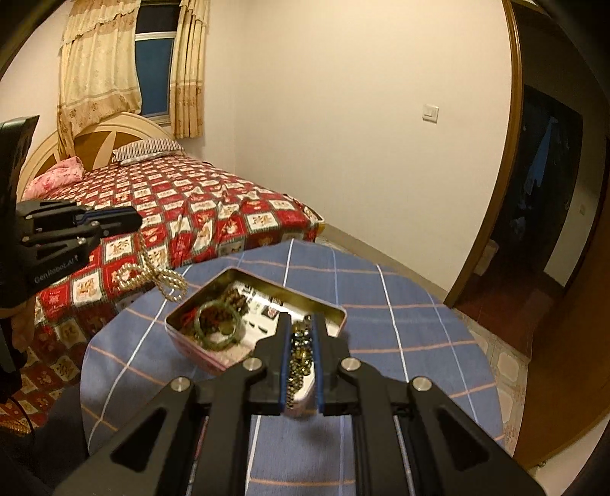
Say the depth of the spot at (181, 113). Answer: 168.3 cm.
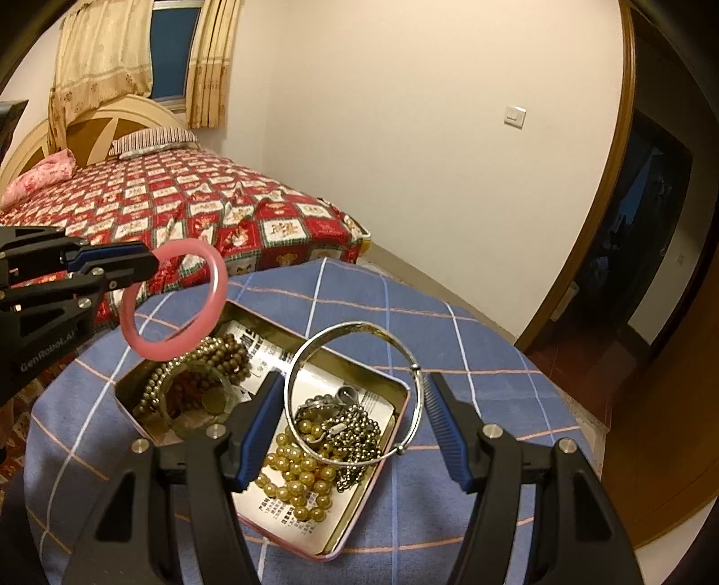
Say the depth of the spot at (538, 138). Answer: 78.4 cm.
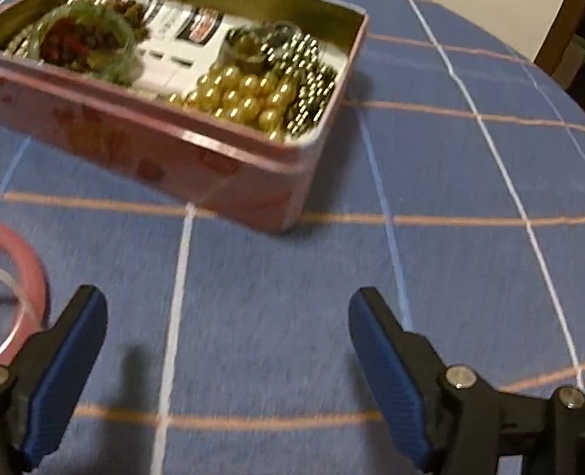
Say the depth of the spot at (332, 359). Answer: 15.3 cm.
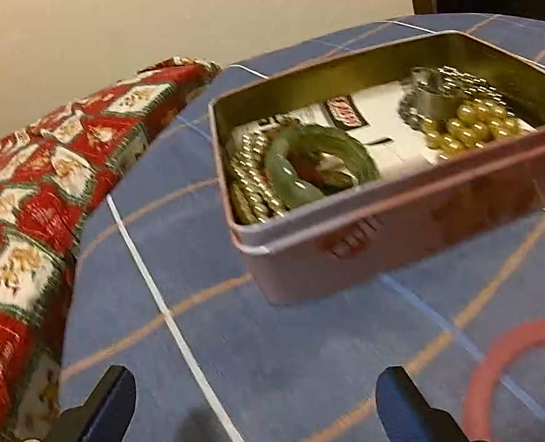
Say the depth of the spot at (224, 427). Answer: 12.5 cm.
